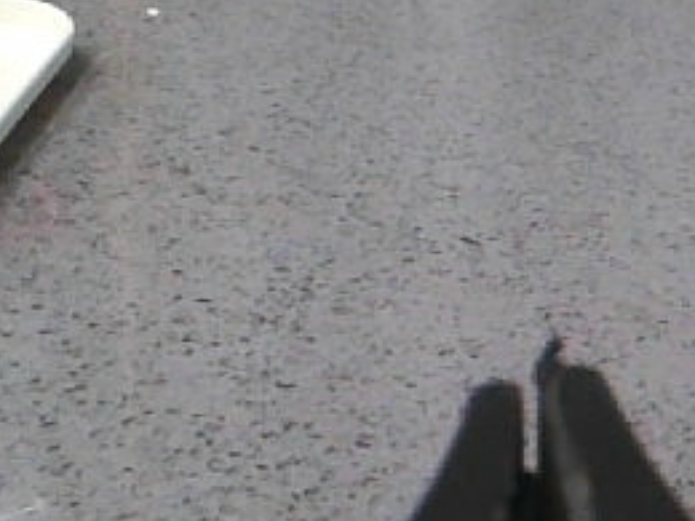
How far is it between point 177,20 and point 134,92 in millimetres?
67

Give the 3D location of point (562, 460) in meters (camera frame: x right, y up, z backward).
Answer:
(0.016, -0.014, -0.096)

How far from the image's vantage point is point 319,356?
29.9 cm

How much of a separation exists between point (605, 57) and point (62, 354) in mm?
244

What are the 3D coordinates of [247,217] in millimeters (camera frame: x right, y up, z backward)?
(-26, 11, -353)

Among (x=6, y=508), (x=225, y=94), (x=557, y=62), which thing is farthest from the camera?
(x=557, y=62)

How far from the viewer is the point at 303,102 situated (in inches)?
16.53

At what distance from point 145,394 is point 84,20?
0.227m

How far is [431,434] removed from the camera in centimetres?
27.5

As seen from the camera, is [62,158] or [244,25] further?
[244,25]

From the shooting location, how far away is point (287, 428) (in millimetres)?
276

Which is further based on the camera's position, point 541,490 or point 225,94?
point 225,94

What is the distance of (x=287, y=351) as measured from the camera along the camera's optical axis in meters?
0.301

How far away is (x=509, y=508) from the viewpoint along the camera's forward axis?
0.298 feet

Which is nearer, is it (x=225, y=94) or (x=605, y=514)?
(x=605, y=514)

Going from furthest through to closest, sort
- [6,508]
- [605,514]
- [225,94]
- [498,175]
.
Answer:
[225,94] → [498,175] → [6,508] → [605,514]

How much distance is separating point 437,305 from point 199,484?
3.15 inches

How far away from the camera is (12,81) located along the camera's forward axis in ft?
1.379

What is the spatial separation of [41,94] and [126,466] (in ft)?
0.608

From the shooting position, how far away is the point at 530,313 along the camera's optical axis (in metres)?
0.316

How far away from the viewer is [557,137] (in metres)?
0.404

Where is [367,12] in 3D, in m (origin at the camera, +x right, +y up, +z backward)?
(0.007, 0.094, -0.497)

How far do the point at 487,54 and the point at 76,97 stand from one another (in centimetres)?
14.2
